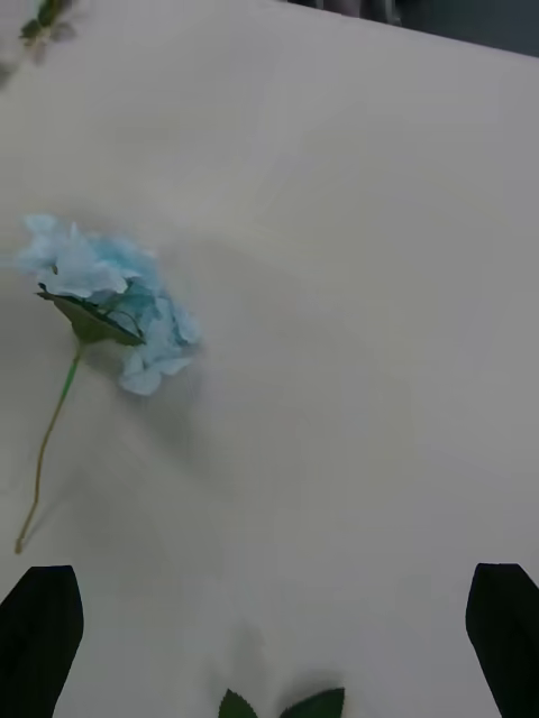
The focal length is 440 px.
Q1. Along the viewing direction, how far away is pixel 418,91? A rough figure will do.
A1. around 413mm

Q2. whats closer to the camera pixel 404,186 or pixel 39,72
A2. pixel 404,186

Q3. Ranking pixel 268,249 and pixel 327,666 by distance from the camera, which comes out farther?
A3. pixel 268,249

Q4. What's the camera depth reading for pixel 459,395? A rough figure will do.
A4. around 331mm

Q5. Looking at this photo, what's the depth of pixel 394,552? A rough figure will do.
A5. around 316mm

Q6. Say how far pixel 418,91 is from pixel 459,395. A rough figure will do.
A6. around 293mm

